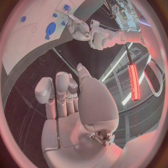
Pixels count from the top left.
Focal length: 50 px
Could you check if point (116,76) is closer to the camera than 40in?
no
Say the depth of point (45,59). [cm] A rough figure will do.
58cm
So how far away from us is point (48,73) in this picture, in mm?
612mm
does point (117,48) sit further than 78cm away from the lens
yes
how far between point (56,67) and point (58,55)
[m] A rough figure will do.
0.19m
